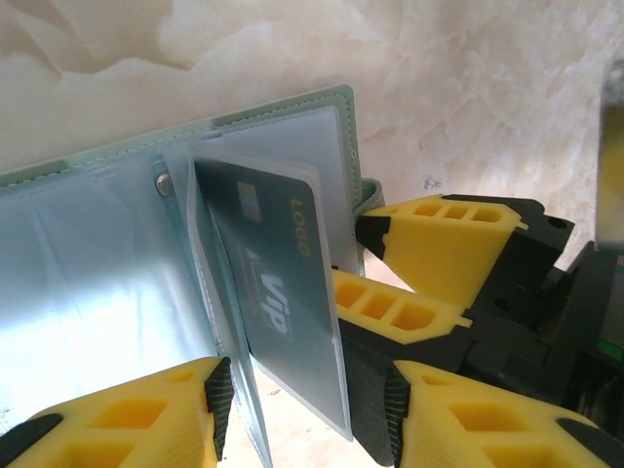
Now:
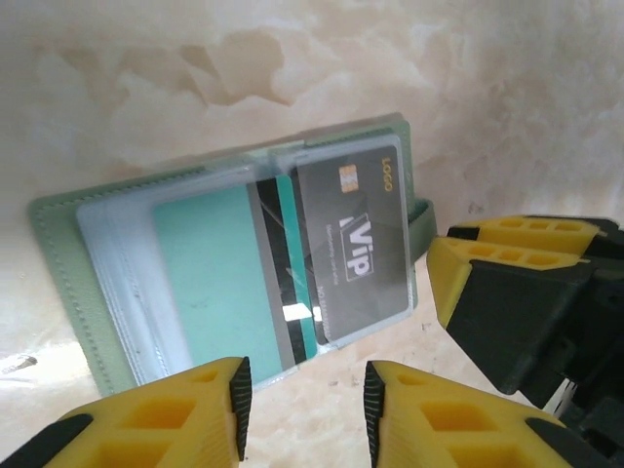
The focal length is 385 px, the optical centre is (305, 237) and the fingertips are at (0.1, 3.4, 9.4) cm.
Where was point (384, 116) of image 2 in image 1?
[321, 80]
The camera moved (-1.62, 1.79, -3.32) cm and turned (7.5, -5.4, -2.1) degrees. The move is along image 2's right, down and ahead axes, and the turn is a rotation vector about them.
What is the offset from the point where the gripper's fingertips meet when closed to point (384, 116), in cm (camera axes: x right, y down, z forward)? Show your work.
Same point in image 1: (321, 80)
Lens distortion: small
With the camera's turn undone = (321, 80) rotated by (-7.5, 5.4, 2.1) degrees = (361, 136)
Parallax in x = 361 - 384 = -23 px
Pixels from centre = 361 - 305 = 56 px
Depth = (focal length * move right - pixels from centre * move ahead) / parallax = (385 * (-1.62) - 56 * (-3.32)) / (-23) = (-623.7 - (-185.92)) / (-23) = -437.78 / (-23) = 19.0 cm
Right of the camera = (x - centre x) * depth / focal length = (384 - 305) * 19.0 / 385 = 3.9 cm
Down from the camera = (y - centre y) * depth / focal length = (116 - 237) * 19.0 / 385 = -6.0 cm
From the fingertips = (right, down, depth) - fingertips = (3.9, -6.0, 19.0) - (0.1, 3.4, 9.4) = (3.8, -9.4, 9.6) cm
Between the fingers? no
